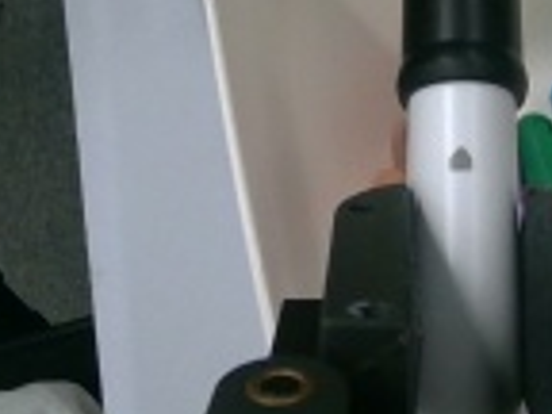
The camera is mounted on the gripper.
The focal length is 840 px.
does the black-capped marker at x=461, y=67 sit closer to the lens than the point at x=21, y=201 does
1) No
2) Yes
2) Yes
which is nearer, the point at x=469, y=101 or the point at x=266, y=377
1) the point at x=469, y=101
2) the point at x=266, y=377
2) the point at x=266, y=377
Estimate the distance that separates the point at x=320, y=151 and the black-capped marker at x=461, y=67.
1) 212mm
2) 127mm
2) 127mm
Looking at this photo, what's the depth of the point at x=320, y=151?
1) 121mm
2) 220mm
2) 220mm
